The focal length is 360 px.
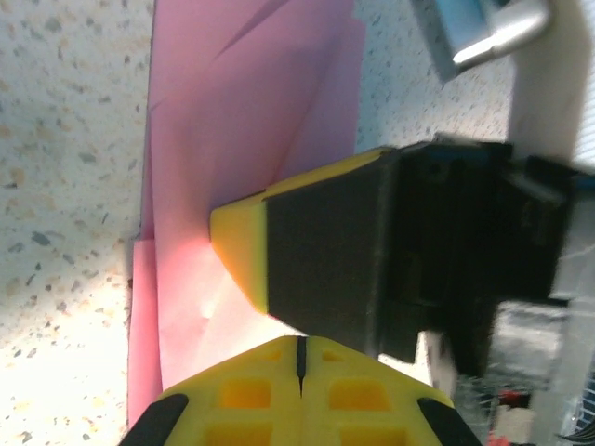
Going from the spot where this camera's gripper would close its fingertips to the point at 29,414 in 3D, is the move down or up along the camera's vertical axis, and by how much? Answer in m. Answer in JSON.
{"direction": "down", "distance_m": 0.024}

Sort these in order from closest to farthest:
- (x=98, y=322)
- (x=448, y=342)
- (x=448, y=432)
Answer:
(x=448, y=432) → (x=448, y=342) → (x=98, y=322)

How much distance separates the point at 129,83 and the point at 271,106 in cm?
5.2

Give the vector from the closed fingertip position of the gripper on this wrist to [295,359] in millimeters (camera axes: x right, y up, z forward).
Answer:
(-2, 5, -17)

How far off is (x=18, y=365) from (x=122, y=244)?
44 millimetres

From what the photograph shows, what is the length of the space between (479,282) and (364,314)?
1.22 inches

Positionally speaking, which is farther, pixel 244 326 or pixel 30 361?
pixel 244 326

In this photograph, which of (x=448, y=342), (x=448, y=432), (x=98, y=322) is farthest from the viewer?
(x=98, y=322)

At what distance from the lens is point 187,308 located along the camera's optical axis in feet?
0.44

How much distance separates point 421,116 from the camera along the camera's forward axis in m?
0.20

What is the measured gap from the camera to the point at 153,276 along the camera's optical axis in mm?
124

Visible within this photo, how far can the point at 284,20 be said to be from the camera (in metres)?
0.14

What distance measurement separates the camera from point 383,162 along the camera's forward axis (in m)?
0.09

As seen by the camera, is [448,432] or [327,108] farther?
[327,108]

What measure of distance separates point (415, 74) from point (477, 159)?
0.407 feet

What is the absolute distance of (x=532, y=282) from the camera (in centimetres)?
7.1

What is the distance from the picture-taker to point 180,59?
0.12 meters

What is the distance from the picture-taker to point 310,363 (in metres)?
0.07

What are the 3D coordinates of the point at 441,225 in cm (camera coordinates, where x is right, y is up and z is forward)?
(3.7, -0.1, 9.3)

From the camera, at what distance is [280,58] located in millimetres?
140

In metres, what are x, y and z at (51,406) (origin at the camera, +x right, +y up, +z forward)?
(-0.076, -0.057, 0.111)

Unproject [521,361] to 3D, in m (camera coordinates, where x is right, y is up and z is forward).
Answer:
(0.043, -0.027, 0.069)

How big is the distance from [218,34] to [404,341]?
11.6 centimetres

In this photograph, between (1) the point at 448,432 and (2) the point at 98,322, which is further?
(2) the point at 98,322

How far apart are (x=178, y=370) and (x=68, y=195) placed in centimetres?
7.4

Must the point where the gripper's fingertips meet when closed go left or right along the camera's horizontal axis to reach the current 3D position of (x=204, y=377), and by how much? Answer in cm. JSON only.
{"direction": "left", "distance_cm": 1.9}

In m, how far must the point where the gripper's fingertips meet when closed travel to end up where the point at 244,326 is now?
0.06
